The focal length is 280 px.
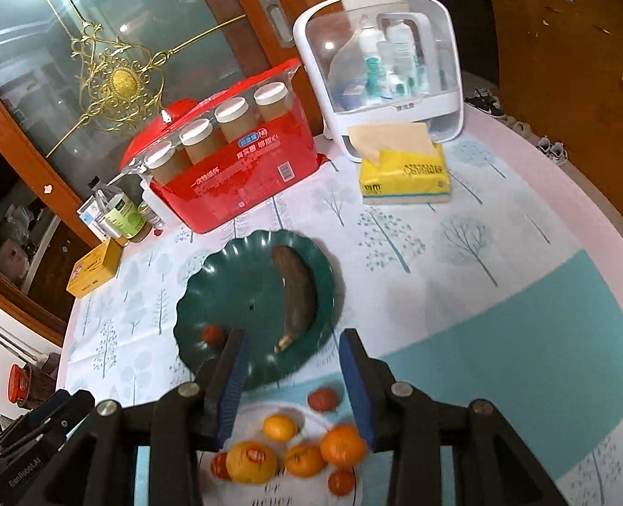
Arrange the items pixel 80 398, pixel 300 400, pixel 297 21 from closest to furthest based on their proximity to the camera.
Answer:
pixel 80 398, pixel 300 400, pixel 297 21

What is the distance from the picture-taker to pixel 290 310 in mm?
330

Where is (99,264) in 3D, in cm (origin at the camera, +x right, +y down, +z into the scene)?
(-50.3, 2.3, 53.5)

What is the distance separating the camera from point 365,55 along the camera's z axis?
0.42m

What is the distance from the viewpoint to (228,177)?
449 mm

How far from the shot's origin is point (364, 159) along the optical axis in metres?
0.42

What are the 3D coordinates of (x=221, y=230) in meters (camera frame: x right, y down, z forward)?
(-0.171, -0.043, 0.517)

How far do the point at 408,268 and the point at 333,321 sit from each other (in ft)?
0.39

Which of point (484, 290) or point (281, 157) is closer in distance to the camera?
point (484, 290)

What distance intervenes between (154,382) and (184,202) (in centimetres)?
30.3

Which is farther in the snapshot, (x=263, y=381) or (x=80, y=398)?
(x=263, y=381)

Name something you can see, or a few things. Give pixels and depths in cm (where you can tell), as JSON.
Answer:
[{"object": "round table", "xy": [569, 203]}, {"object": "dark green scalloped plate", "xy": [210, 296], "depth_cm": 41.4}, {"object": "blackened banana", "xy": [297, 296], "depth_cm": 33.5}]

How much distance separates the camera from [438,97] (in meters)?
0.39

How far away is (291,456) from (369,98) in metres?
0.50

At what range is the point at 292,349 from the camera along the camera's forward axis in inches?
12.60

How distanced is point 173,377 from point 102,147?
0.57 metres

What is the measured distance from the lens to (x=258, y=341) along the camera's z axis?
0.34m

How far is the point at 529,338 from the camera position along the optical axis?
9.42 inches
